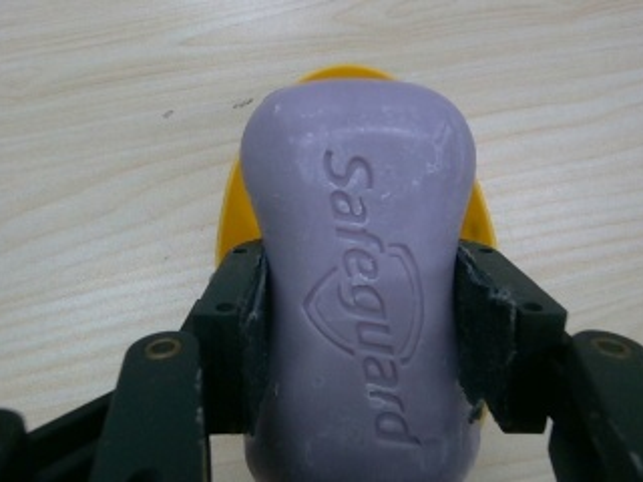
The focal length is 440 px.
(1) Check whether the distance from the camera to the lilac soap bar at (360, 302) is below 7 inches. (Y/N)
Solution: Y
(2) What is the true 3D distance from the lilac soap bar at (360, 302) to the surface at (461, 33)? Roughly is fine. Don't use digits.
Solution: Seven inches
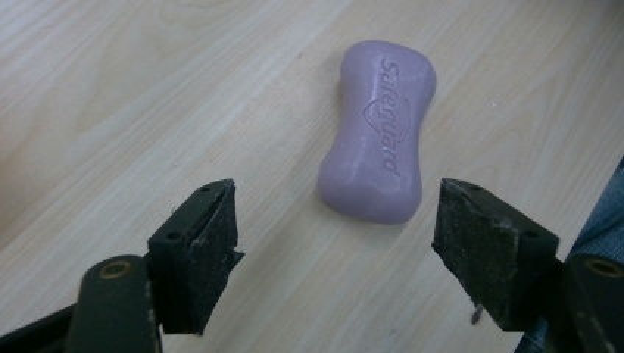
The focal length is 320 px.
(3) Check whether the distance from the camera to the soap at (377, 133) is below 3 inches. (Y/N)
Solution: N
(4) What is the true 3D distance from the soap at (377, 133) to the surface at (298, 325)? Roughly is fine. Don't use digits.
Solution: Four inches
